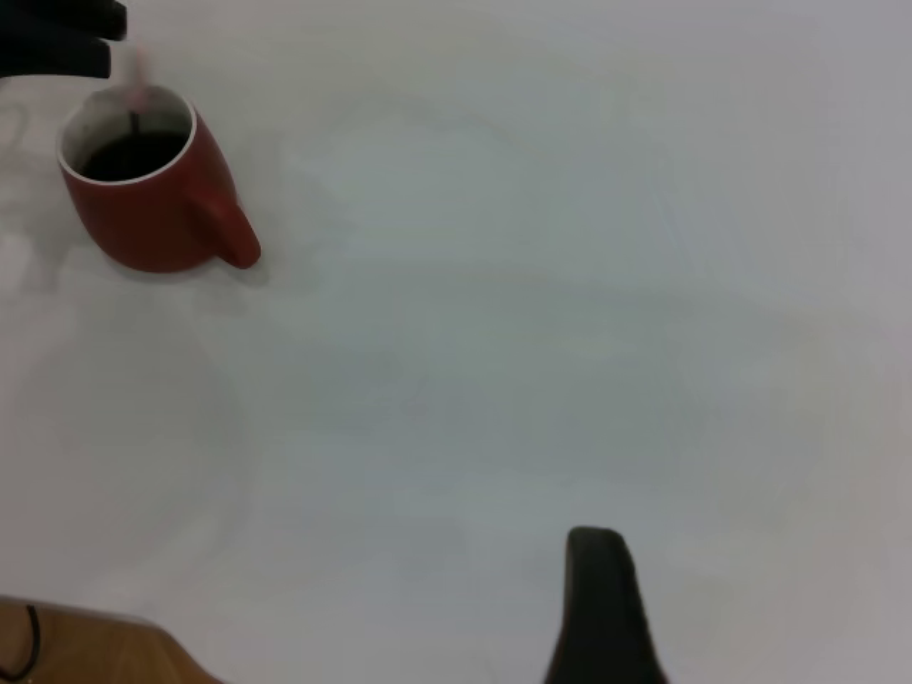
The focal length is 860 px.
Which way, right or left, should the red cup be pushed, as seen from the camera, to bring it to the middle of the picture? Right.
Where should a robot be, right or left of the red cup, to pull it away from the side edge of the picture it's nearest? Right.
